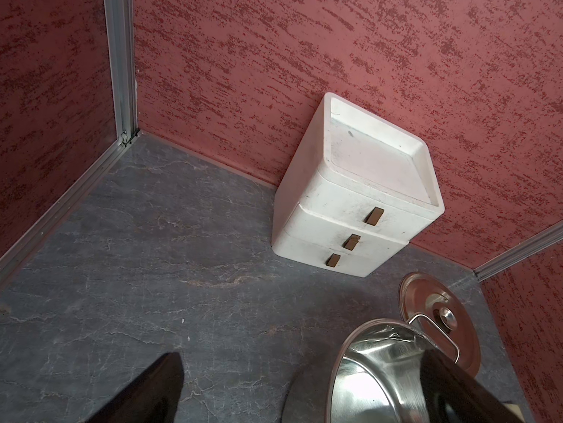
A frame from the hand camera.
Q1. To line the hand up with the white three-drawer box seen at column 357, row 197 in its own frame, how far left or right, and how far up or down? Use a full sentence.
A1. The alignment correction needed for the white three-drawer box seen at column 357, row 197 in gripper coordinates is 98 mm to the right and 75 mm down.

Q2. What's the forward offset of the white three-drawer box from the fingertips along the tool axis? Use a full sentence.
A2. Measured along the approach axis, the fingertips are short of the white three-drawer box by 345 mm.

